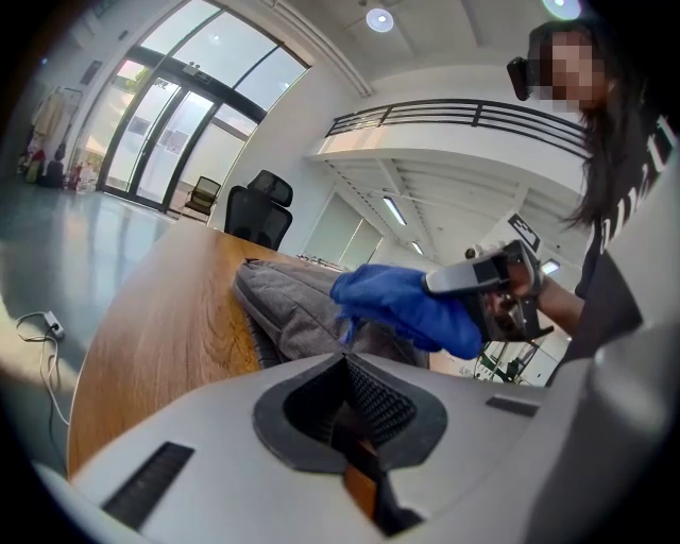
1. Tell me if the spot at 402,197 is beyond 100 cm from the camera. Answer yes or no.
Yes
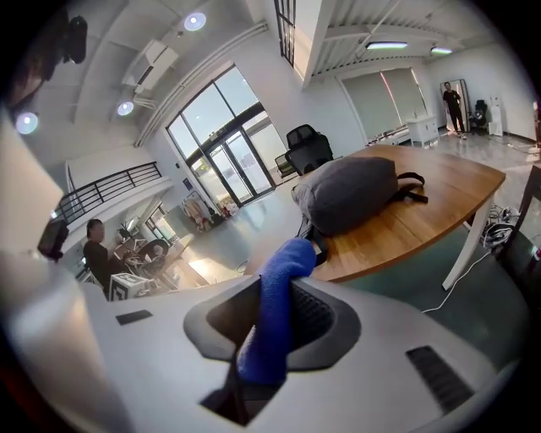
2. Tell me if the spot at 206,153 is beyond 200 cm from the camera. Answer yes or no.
Yes
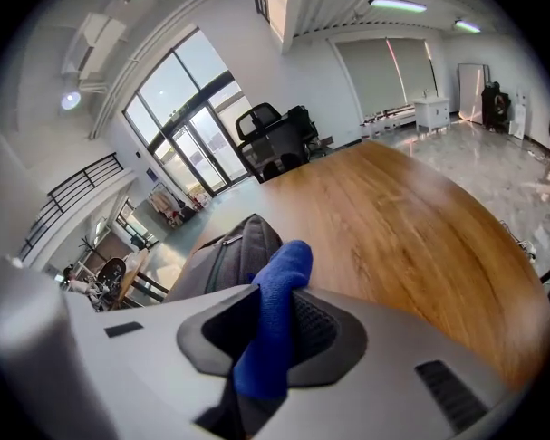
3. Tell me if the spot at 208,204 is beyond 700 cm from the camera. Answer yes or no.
No
